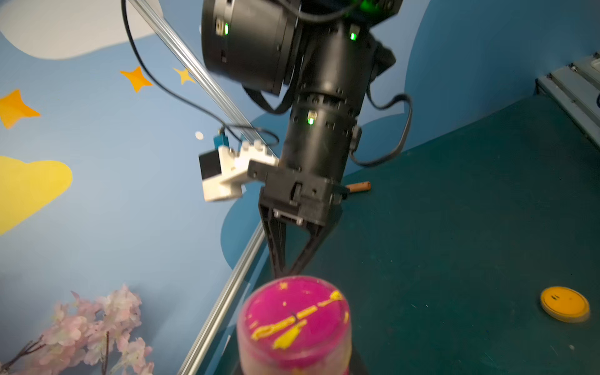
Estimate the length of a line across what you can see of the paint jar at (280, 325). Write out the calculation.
Real size ≈ 3.7 cm
Edge pixels: (237, 325), (350, 325)
Apparent size = 350 - 237 = 113 px
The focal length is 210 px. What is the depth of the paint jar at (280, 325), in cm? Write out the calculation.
Distance = focal length · real size / apparent size = 210 · 3.7 / 113 = 6.9 cm
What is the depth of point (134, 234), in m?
0.470
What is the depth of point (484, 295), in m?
0.283
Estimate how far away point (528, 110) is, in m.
0.432
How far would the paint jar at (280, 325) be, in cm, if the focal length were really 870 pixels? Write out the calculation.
Distance = focal length · real size / apparent size = 870 · 3.7 / 113 = 28.5 cm
